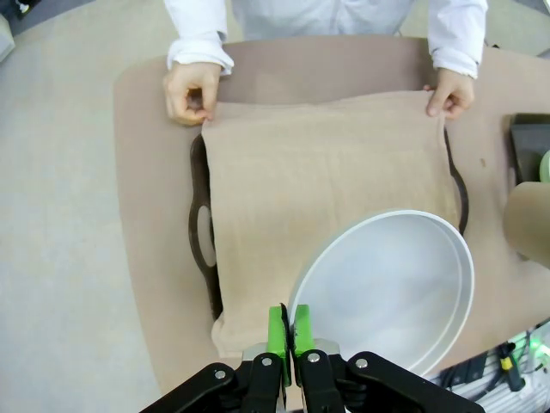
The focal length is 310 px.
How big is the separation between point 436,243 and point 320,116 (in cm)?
32.0

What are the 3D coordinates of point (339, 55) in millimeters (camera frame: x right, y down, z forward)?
(114, -262, 466)

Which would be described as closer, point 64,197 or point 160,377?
point 160,377

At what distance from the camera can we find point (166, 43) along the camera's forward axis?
1.22 m

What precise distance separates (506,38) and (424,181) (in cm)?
195.0

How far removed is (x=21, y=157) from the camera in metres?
1.10

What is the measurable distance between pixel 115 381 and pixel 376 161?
4.668 feet

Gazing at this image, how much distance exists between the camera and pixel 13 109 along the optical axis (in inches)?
42.87

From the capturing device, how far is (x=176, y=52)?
1.236 feet

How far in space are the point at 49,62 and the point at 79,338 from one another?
4.330 feet

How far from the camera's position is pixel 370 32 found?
0.49 m

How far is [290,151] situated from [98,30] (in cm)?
138.1

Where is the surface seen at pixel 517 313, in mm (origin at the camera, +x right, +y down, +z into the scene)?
(537, 218, 500)

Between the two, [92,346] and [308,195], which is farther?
[92,346]

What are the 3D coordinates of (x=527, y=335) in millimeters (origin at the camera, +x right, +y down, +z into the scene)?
(693, 332, 587)

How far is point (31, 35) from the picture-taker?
1095mm

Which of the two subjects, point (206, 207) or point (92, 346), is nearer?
point (206, 207)

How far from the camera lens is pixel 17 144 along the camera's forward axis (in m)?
1.10

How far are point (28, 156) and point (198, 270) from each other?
49.75 inches

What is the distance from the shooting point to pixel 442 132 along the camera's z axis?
1.510ft

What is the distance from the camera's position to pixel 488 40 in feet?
4.45
